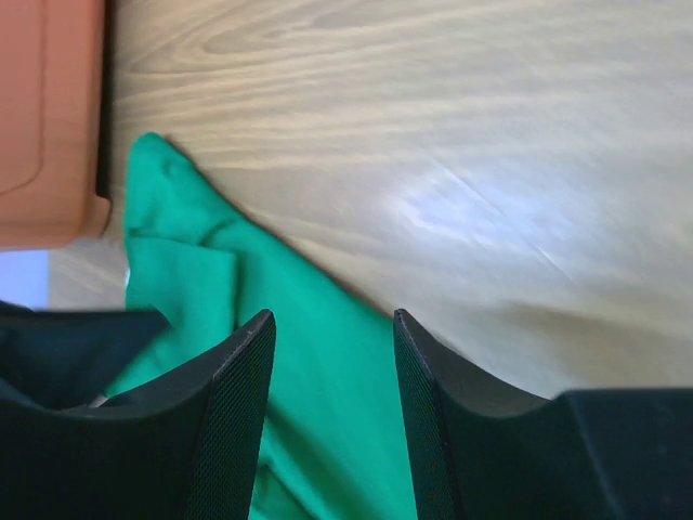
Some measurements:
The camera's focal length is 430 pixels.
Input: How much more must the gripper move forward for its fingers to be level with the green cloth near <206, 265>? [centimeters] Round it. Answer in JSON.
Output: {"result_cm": 9}
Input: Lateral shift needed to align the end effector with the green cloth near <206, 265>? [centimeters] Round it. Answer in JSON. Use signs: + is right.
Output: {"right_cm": -8}
